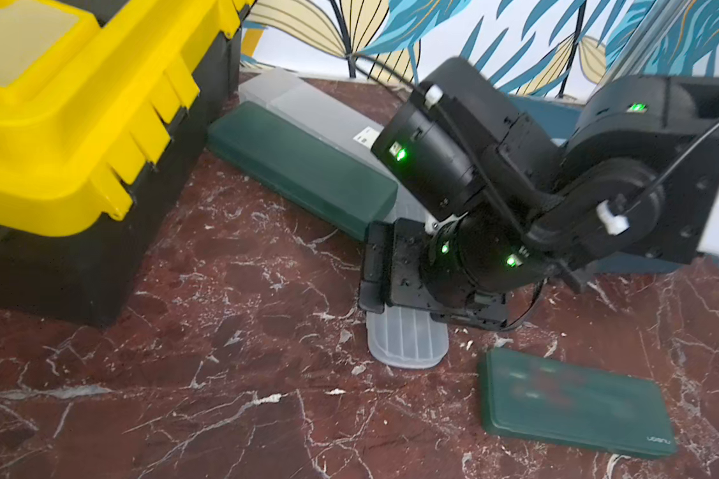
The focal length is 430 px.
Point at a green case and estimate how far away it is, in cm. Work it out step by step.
Location: (549, 402)
Endpoints: (571, 445), (584, 367)
Size in the image = sqrt((584 - 571)^2 + (445 - 367)^2) = 79 px
Real size ≈ 7.3 cm
Distance = focal length * real size / size in the image = 430 * 7.3 / 79 = 39.7 cm
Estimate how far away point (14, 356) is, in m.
0.30
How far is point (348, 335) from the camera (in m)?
0.39
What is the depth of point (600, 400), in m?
0.42
